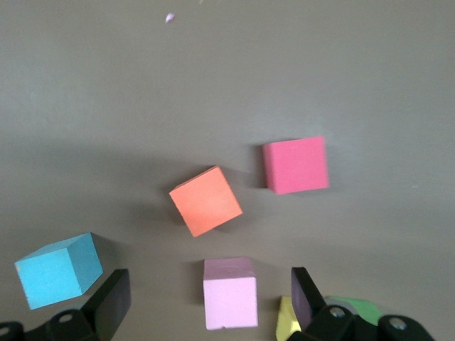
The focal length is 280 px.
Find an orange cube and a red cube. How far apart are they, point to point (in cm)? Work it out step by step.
Orange cube: at (206, 200), depth ≈ 30.1 cm
Red cube: at (296, 164), depth ≈ 30.5 cm
Gap in the image plane ≈ 10.6 cm
Depth gap = 30.5 - 30.1 = 0.4 cm
Distance = √(gap in the image plane² + depth gap²) = √(10.6² + 0.4²) = 10.6 cm
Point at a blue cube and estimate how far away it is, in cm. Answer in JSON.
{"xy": [58, 269], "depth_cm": 30.6}
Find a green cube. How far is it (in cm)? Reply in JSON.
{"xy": [356, 305], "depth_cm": 36.2}
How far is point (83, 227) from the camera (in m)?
0.36
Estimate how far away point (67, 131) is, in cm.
35.2
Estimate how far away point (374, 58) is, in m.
0.36
